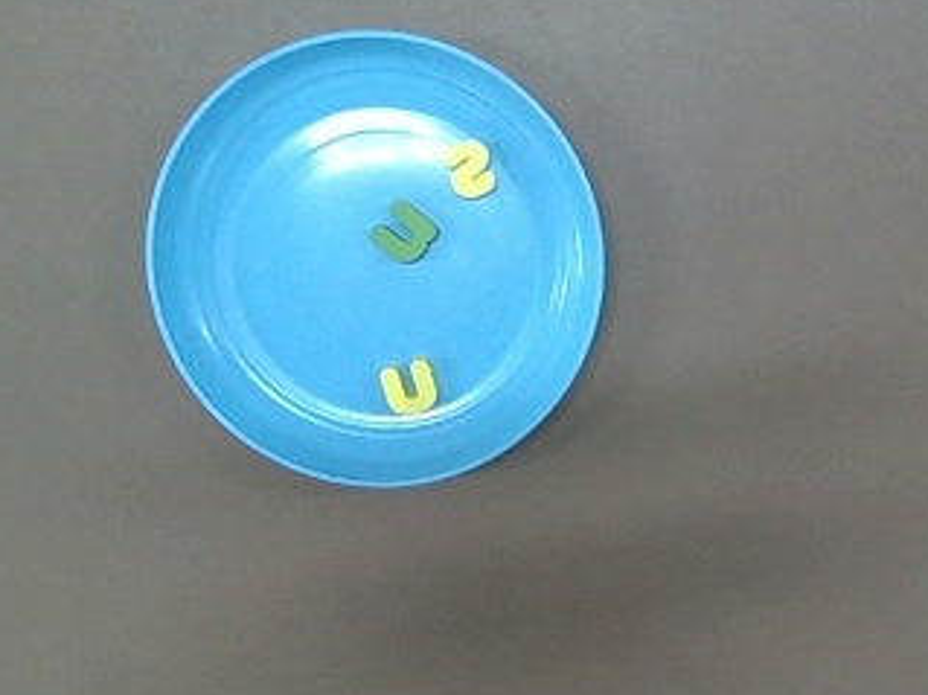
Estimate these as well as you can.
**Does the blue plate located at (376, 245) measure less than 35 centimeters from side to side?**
yep

